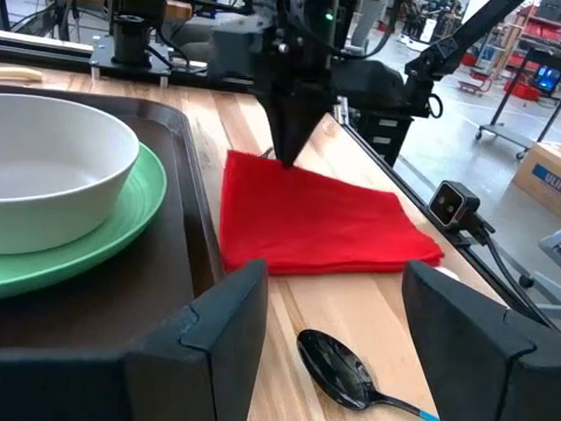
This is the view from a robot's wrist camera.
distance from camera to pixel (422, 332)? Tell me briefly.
It's about 8.8 centimetres away.
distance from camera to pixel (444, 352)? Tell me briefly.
It's about 7.7 centimetres away.
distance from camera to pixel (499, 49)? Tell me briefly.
It's about 477.2 centimetres away.
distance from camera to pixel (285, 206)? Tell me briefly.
It's about 39.8 centimetres away.
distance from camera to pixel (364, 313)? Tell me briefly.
It's about 31.9 centimetres away.
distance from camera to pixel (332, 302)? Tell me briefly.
It's about 32.4 centimetres away.
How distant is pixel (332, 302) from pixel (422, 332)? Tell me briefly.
Approximately 24.1 centimetres.
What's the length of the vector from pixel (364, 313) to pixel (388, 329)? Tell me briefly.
Estimated: 2.4 centimetres.
